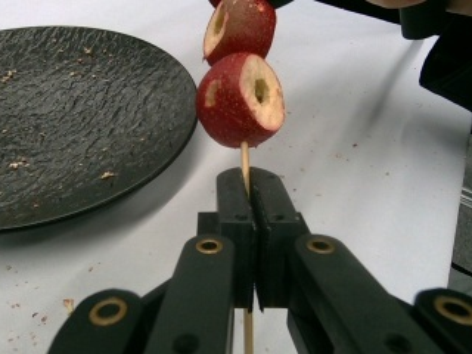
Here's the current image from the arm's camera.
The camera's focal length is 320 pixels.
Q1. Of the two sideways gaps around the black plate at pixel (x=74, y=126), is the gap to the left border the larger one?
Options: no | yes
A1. no

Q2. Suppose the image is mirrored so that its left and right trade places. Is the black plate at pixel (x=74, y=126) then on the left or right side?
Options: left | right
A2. right

